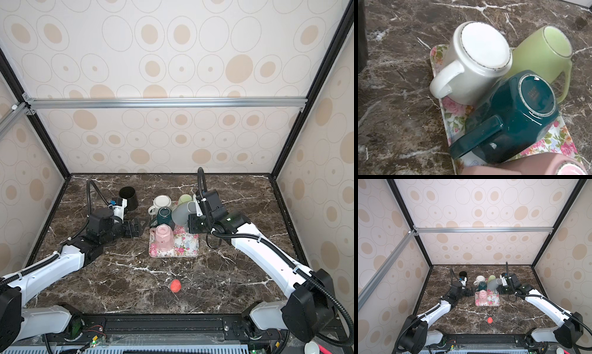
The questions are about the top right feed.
Width-wise, the teal mug at pixel 515,114 comes in at 0.071 meters.
The white mug at pixel 477,62 appears at a camera distance of 0.222 meters.
The direct distance between the light green mug at pixel 542,54 and the white mug at pixel 477,62 works out to 0.103 meters.
Judging from the image, the teal mug at pixel 515,114 is about 0.134 meters long.
Of the teal mug at pixel 515,114 and the light green mug at pixel 542,54, the one sitting further away is the light green mug.
